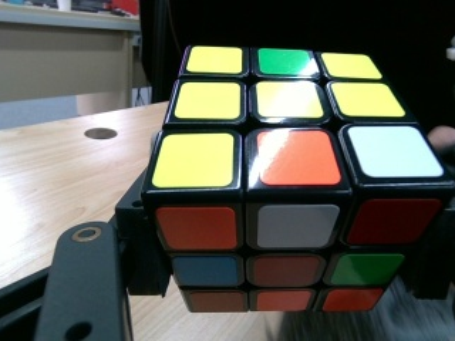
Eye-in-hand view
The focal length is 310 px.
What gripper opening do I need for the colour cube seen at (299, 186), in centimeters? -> approx. 6.3 centimeters
